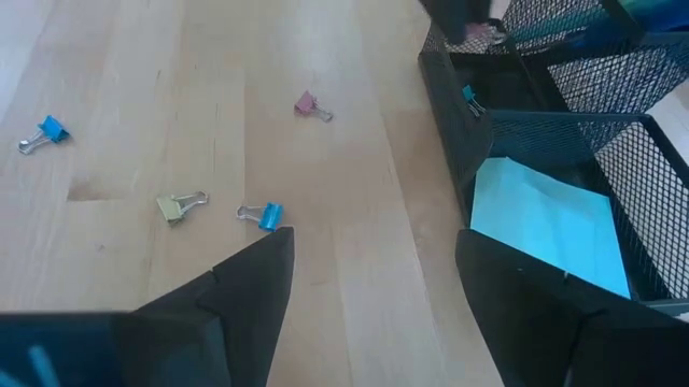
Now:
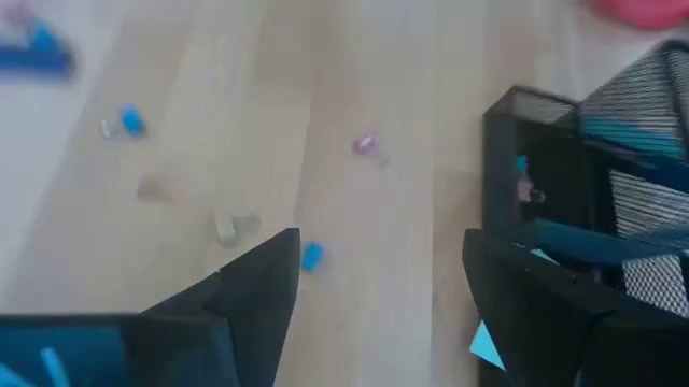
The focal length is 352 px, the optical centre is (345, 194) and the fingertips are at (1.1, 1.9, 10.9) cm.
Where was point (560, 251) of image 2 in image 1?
[528, 154]
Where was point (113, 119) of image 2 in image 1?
[32, 135]
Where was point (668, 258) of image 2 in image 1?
[631, 129]
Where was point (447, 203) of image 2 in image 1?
[404, 141]
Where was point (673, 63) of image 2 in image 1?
out of view
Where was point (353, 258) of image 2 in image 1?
[314, 210]
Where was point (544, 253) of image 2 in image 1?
[513, 160]
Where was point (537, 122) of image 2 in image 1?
[471, 53]
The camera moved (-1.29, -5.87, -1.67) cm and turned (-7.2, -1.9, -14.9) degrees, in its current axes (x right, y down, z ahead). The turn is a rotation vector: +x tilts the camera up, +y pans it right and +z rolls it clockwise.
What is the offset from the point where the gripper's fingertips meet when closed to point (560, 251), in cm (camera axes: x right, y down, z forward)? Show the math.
Same point in image 1: (528, 154)
Lens distortion: small
With the camera's turn undone = (528, 154) rotated by (7.2, 1.9, 14.9) degrees = (556, 160)
Disparity in y = 160 - 251 = -91 px
Pixels from centre = 160 - 194 = -34 px
Depth = (focal length * move down - pixels from centre * move ahead) / disparity = (352 * (-5.87) - (-34) * (-1.67)) / (-91) = (-2066.24 - 56.78) / (-91) = -2123.02 / (-91) = 23.3 cm
Right of the camera = (x - centre x) * depth / focal length = (560 - 345) * 23.3 / 352 = 14.2 cm
Down from the camera = (y - centre y) * depth / focal length = (251 - 194) * 23.3 / 352 = 3.8 cm
Offset = (right, down, depth) - fingertips = (14.2, 3.8, 23.3) - (1.1, 1.9, 10.9) = (13.1, 1.9, 12.4) cm
Would the fingertips close on that exact spot? no
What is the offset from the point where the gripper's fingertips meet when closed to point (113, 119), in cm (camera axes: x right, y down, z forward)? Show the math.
Same point in image 1: (32, 135)
Lens distortion: small
With the camera's turn undone = (32, 135) rotated by (7.2, 1.9, 14.9) degrees = (71, 12)
Disparity in y = 12 - 119 = -107 px
Pixels from centre = 12 - 194 = -182 px
Depth = (focal length * move down - pixels from centre * move ahead) / disparity = (352 * (-5.87) - (-182) * (-1.67)) / (-107) = (-2066.24 - 303.94) / (-107) = -2370.18 / (-107) = 22.2 cm
Right of the camera = (x - centre x) * depth / focal length = (113 - 345) * 22.2 / 352 = -14.6 cm
Down from the camera = (y - centre y) * depth / focal length = (119 - 194) * 22.2 / 352 = -4.7 cm
Offset = (right, down, depth) - fingertips = (-14.6, -4.7, 22.2) - (1.1, 1.9, 10.9) = (-15.7, -6.6, 11.3) cm
Would the fingertips close on that exact spot? no
